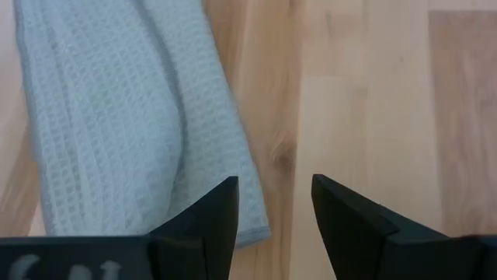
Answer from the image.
Question: Along the direction of approach, how far does the light grey towel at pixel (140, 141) lie ahead of the tips?
a. 2.9 centimeters
b. 12.9 centimeters
c. 6.1 centimeters
Answer: c

Question: Is the pointing axis of your fingers within 5 centimeters of the light grey towel?
a. No
b. Yes
Answer: a

